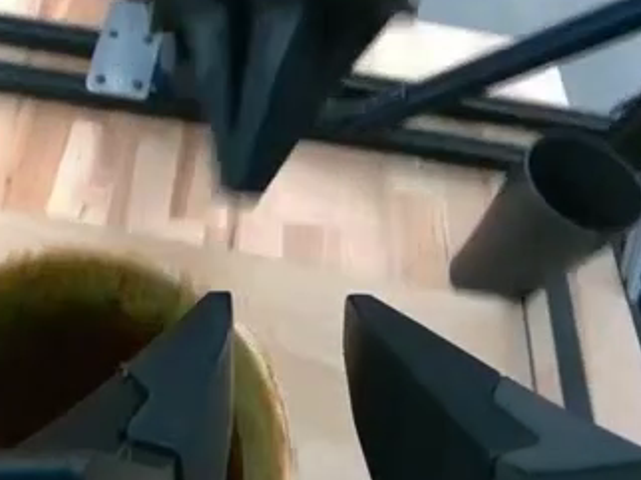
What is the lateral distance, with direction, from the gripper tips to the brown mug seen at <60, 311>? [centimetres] left by 5.6 cm
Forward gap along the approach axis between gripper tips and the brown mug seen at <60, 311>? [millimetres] approx. 54 mm
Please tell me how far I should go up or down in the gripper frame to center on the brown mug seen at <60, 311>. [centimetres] down by 2.8 cm
